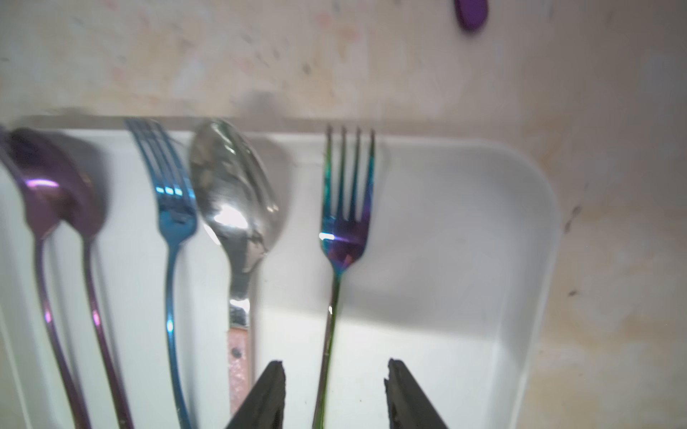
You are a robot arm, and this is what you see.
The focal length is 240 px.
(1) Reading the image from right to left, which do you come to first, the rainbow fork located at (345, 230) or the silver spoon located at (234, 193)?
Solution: the rainbow fork
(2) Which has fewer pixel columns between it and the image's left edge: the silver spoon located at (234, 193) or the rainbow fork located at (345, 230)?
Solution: the silver spoon
